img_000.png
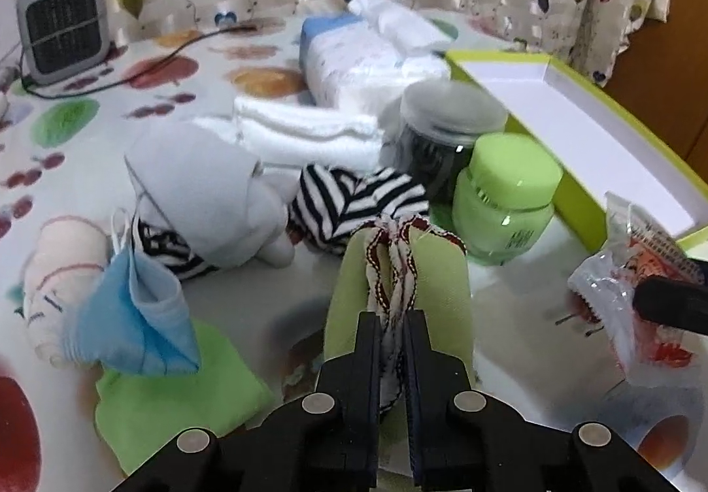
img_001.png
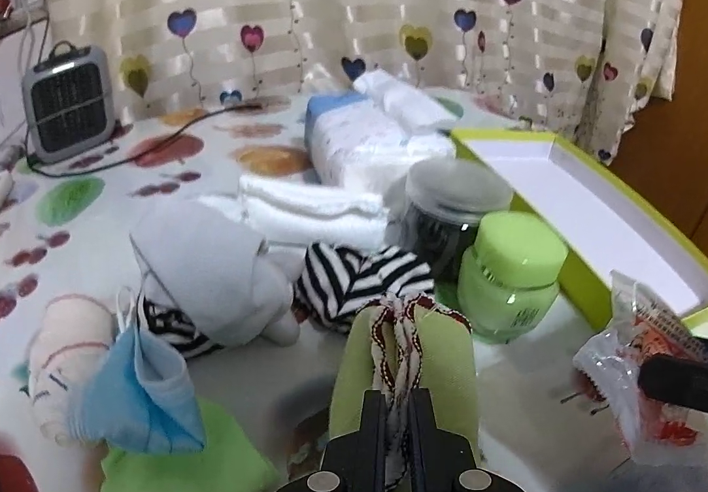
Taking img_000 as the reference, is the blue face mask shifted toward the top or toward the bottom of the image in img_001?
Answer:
toward the bottom
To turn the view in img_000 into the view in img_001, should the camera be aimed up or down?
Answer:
up
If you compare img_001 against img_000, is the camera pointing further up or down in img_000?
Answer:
down
